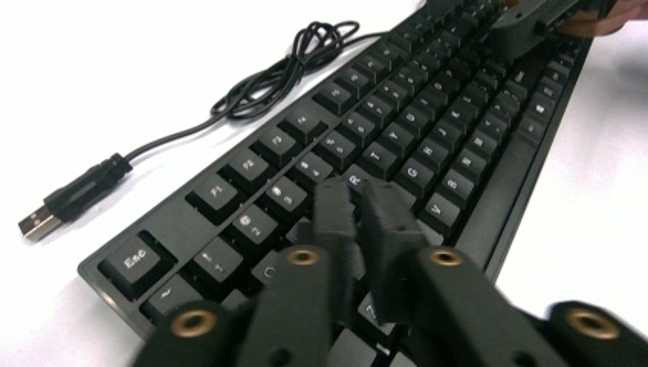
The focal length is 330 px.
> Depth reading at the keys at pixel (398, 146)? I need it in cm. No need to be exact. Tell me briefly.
Close to 17 cm.
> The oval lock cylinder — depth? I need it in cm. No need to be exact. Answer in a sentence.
I can't see the oval lock cylinder here.
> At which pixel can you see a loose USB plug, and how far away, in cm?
(45, 219), 13 cm
